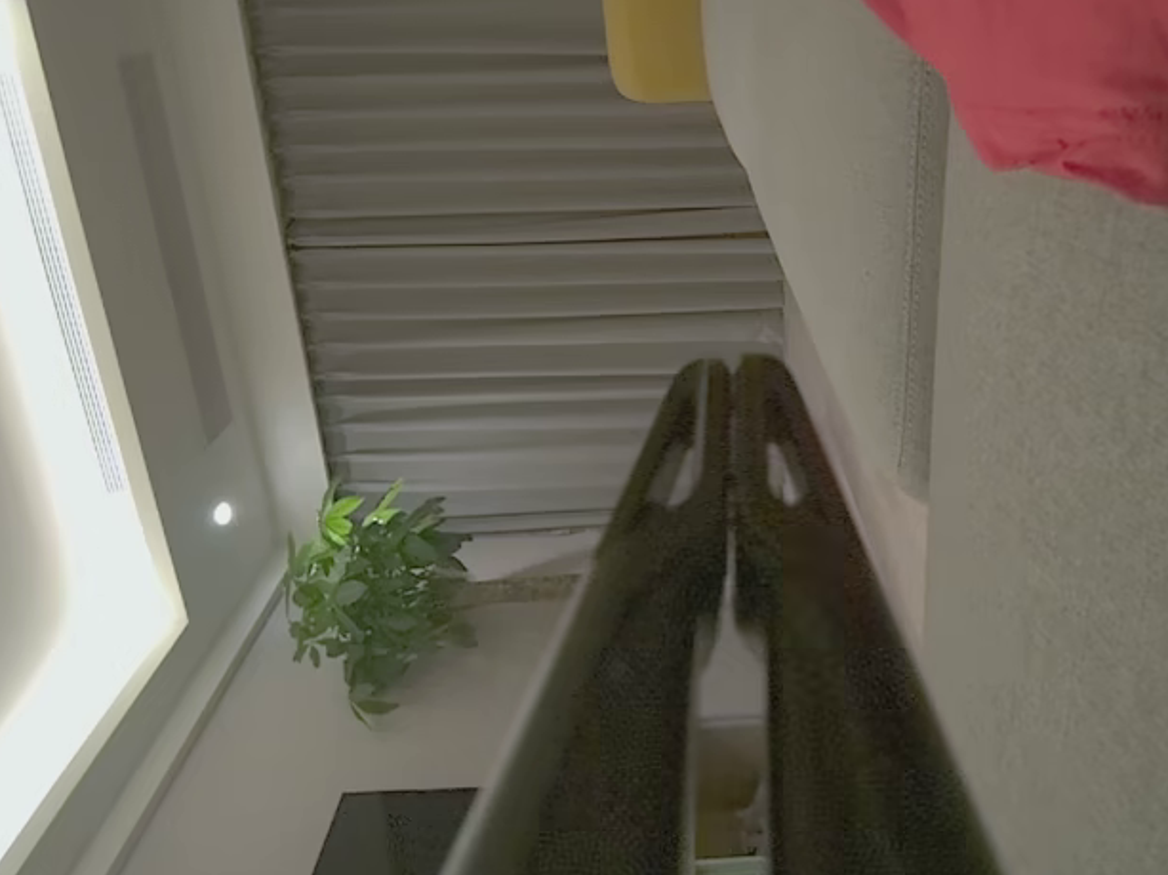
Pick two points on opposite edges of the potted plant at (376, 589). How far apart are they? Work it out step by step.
Real size: about 67.5 cm
Edge pixels: (296, 655), (449, 532)
Size in pixels = sqrt((449 - 296)^2 + (655 - 532)^2) = 196 px
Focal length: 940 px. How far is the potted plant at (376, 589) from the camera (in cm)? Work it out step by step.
Depth = focal length * real size / size in pixels = 940 * 67.5 / 196 = 323.7 cm
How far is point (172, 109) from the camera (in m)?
3.42
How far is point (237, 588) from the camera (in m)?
3.85
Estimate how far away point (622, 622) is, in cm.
7.0
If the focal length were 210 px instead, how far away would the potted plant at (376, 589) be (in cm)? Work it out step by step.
Depth = focal length * real size / size in pixels = 210 * 67.5 / 196 = 72.3 cm
